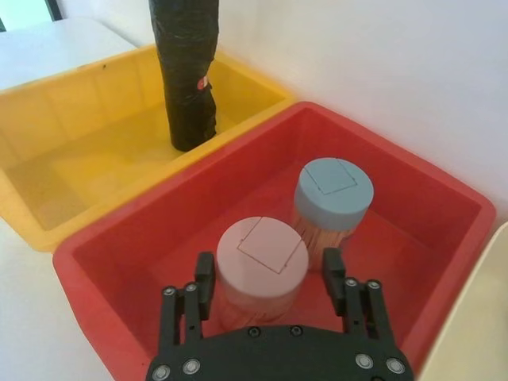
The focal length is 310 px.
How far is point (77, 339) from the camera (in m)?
0.19
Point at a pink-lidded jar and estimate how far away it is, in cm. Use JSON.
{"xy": [262, 254], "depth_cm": 15.1}
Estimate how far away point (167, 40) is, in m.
0.22
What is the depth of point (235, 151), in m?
0.23
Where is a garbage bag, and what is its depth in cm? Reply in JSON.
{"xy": [186, 24], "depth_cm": 20.9}
